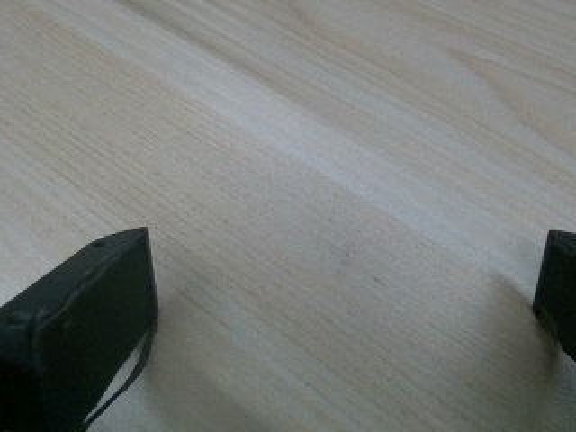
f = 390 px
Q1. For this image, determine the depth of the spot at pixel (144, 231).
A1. It's about 8 cm away.

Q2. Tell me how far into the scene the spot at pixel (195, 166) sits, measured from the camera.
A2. The depth is 12 cm.

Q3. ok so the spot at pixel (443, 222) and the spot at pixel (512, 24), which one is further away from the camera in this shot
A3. The spot at pixel (512, 24) is the more distant one.

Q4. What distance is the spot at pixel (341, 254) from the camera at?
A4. Estimated at 11 cm.

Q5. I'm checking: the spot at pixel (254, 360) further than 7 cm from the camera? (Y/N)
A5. Y.

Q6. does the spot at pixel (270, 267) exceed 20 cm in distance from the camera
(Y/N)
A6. N.

